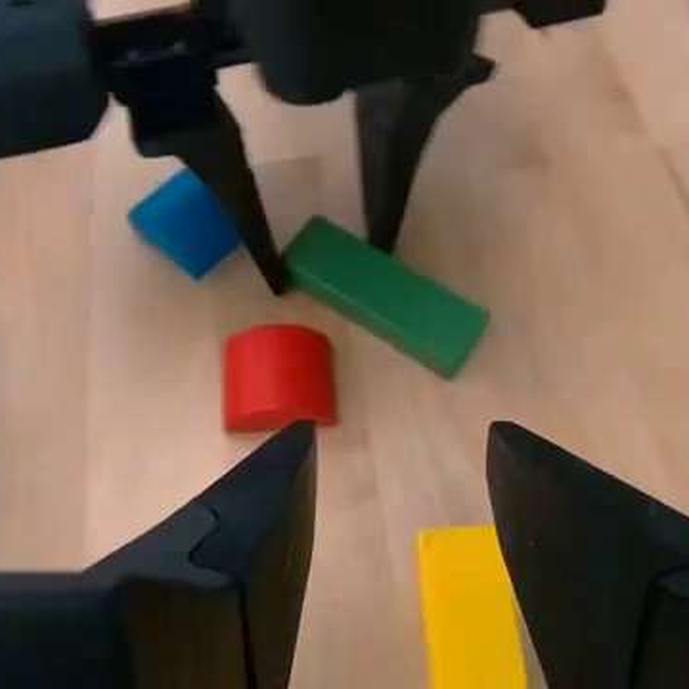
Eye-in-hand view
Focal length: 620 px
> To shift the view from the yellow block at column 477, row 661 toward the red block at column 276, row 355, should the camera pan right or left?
left
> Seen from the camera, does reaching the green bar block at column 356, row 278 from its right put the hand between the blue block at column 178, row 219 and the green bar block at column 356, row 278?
no
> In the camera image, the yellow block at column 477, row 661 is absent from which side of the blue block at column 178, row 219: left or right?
left
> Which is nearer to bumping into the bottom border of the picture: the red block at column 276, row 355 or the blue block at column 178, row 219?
the red block
